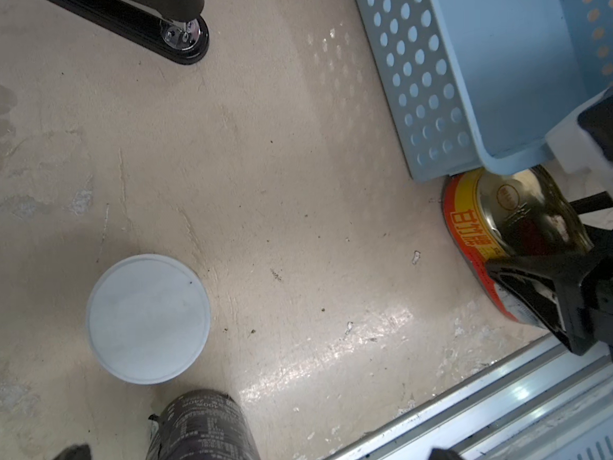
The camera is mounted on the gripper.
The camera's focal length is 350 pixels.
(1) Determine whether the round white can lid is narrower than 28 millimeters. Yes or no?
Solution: No.
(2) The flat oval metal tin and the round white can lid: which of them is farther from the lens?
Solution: The flat oval metal tin is deeper.
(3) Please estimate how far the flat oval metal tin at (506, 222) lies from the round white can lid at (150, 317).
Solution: About 259 millimeters, straight-line.
